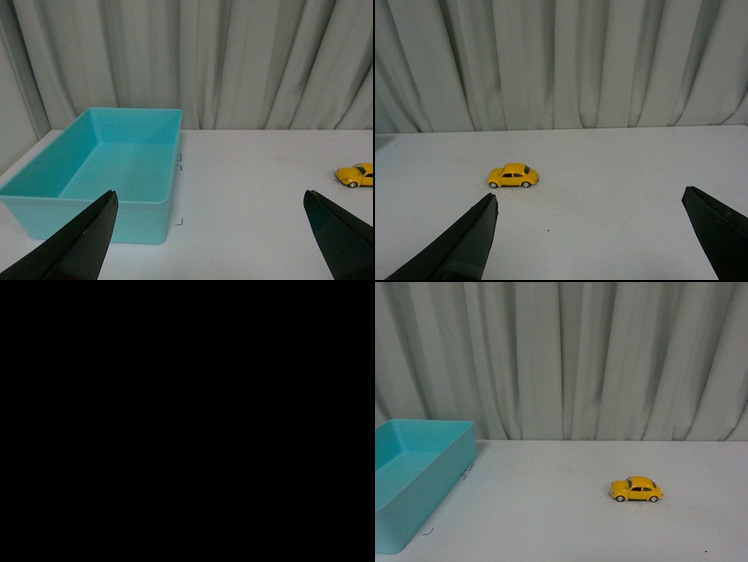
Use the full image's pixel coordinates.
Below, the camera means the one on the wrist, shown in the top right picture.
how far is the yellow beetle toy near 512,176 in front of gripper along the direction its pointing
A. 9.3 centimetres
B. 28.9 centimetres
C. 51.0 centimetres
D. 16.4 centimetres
B. 28.9 centimetres

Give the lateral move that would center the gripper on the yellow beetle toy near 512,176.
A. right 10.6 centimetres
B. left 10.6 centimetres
B. left 10.6 centimetres

